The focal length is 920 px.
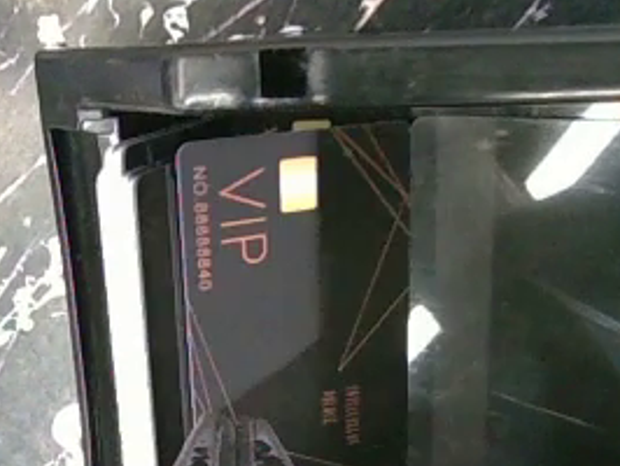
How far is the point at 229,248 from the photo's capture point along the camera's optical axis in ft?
0.58

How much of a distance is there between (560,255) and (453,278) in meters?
0.02

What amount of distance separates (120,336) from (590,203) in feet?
0.32

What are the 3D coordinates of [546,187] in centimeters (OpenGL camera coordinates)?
(4.8, 0.9, -19.3)

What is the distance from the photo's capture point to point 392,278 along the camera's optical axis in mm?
204

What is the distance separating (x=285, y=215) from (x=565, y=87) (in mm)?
70

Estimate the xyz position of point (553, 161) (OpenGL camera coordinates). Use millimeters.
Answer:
(49, 14, -191)

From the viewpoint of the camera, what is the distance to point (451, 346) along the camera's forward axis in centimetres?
20.8

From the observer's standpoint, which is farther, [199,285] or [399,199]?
[399,199]

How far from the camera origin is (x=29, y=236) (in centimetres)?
22.5

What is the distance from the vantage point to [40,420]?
23.6 centimetres

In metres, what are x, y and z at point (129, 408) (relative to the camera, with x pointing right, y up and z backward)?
(-0.034, -0.033, -0.166)

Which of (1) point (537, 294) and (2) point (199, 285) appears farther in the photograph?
(1) point (537, 294)

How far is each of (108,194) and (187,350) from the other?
0.119 feet

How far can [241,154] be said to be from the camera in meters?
0.18

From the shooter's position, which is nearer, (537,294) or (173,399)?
(173,399)

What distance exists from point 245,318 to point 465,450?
6.6cm

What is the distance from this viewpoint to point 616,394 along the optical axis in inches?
7.74

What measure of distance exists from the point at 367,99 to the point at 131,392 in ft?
0.23

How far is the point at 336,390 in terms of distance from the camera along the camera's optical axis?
200 mm

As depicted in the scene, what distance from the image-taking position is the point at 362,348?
0.20 metres
